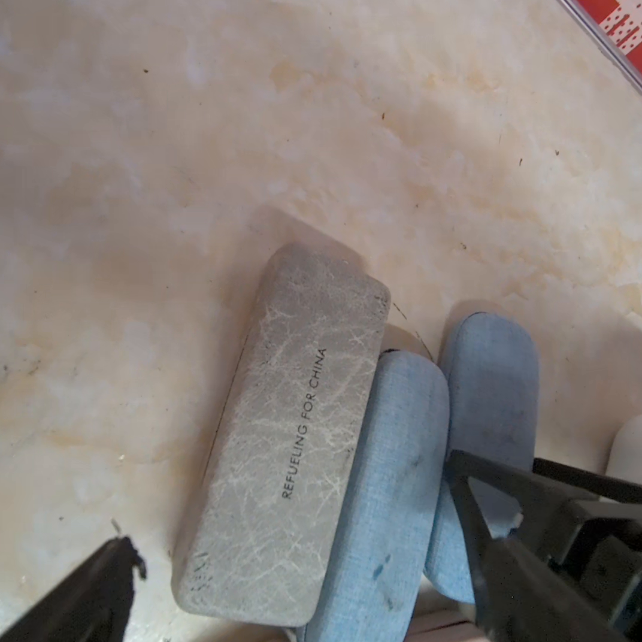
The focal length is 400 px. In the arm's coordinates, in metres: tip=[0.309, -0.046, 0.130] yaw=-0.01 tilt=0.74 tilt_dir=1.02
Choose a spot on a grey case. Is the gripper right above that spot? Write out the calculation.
Grey case: at (255, 539)
Going straight down, the gripper lands at: (221, 489)
Error right in the picture ≈ 0.015 m
Error up in the picture ≈ -0.021 m
Picture right, in the arm's axes = (cos(yaw), sin(yaw)) = (cos(-0.01), sin(-0.01)) = (1.000, -0.010)
Picture up, in the arm's axes = (-sin(yaw), cos(yaw)) = (0.010, 1.000)
Move = error right × picture right + error up × picture up = 0.015 × (1.000, -0.010) + (-0.021) × (0.010, 1.000) = (0.015, -0.021) m
Target = tip + move = (0.309, -0.046) + (0.015, -0.021) = (0.324, -0.067) m
Distance to move = √(0.015² + (-0.021)²) = 0.026 m
Lined up (within 0.02 m)? 0.026 ≥ 0.02, so no
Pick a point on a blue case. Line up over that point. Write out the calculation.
Blue case: at (351, 637)
Going straight down, the gripper lands at: (221, 489)
Error right in the picture ≈ 0.064 m
Error up in the picture ≈ -0.069 m
Picture right, in the arm's axes = (cos(yaw), sin(yaw)) = (cos(-0.01), sin(-0.01)) = (1.000, -0.010)
Picture up, in the arm's axes = (-sin(yaw), cos(yaw)) = (0.010, 1.000)
Move = error right × picture right + error up × picture up = 0.064 × (1.000, -0.010) + (-0.069) × (0.010, 1.000) = (0.063, -0.070) m
Target = tip + move = (0.309, -0.046) + (0.063, -0.070) = (0.372, -0.116) m
Distance to move = √(0.063² + (-0.070)²) = 0.094 m
Already lined up (within 0.02 m)? 0.094 ≥ 0.02, so no
